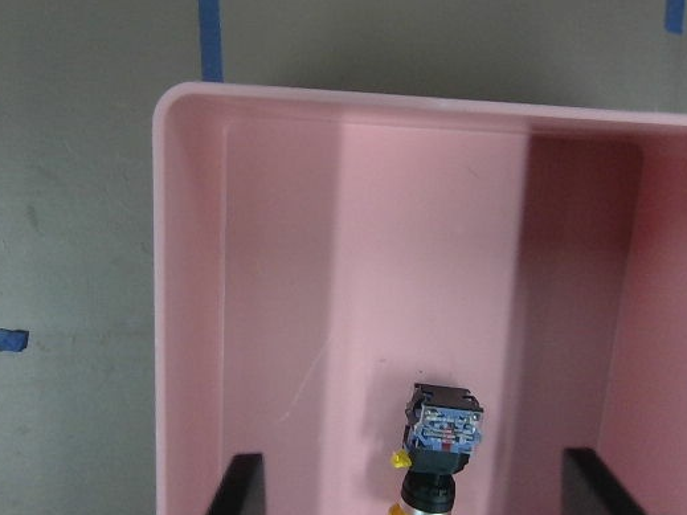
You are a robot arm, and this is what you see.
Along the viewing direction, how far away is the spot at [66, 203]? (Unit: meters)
0.314 m
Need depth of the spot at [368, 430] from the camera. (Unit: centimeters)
34.5 cm
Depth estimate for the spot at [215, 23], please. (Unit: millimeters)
298 mm
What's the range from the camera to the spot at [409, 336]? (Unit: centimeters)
33.4 cm
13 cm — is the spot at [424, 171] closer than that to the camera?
no
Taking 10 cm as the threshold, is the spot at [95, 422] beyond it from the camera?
yes
